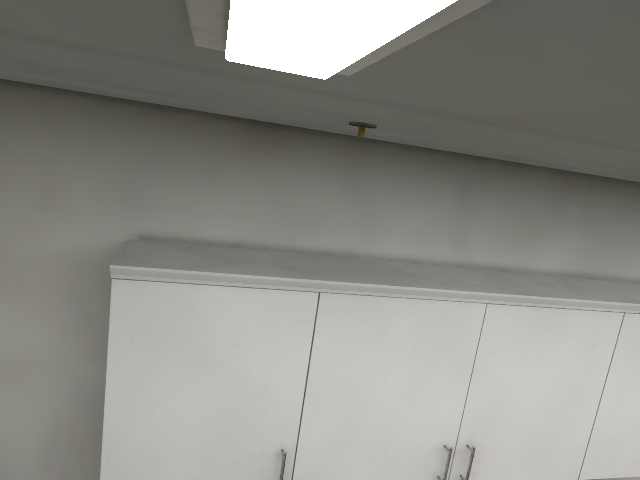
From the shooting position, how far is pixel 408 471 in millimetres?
1585

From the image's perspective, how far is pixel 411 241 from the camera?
1.764 metres

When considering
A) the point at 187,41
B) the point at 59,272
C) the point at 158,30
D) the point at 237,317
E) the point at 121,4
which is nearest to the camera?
the point at 121,4

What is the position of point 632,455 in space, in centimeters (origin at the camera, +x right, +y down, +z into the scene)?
(130.6, 90.1, 183.2)

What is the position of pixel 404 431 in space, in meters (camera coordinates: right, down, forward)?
(0.298, 0.675, 1.545)

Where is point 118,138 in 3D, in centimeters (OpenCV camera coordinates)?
(-66.4, -33.5, 144.6)

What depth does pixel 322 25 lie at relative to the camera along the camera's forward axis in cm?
27.6

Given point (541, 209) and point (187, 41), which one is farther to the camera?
point (541, 209)

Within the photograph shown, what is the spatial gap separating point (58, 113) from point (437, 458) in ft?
5.751

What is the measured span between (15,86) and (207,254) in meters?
0.776

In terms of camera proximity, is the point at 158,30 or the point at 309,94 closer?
the point at 158,30

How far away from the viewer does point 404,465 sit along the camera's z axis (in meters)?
1.576

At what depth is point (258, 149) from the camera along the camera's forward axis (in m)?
1.554

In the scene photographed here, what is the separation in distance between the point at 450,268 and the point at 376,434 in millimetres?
703

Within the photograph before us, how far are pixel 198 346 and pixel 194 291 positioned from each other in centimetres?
17.3

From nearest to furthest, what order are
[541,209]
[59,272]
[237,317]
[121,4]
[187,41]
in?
[121,4] → [187,41] → [237,317] → [59,272] → [541,209]

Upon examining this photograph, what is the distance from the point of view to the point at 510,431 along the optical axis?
5.430 ft

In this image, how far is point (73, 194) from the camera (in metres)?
1.450

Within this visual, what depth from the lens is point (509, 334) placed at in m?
1.561

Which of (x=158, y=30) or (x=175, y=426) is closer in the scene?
(x=158, y=30)

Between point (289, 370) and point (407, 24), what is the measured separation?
1273 millimetres

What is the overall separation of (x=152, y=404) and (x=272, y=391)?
361 mm

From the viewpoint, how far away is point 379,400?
58.85 inches
